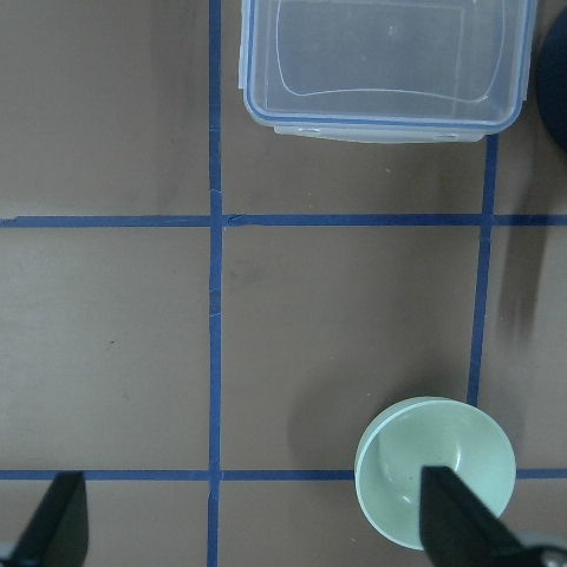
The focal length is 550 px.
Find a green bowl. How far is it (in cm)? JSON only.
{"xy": [421, 431], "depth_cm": 50.1}
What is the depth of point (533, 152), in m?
0.470
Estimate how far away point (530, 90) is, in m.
0.460
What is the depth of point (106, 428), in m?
0.510
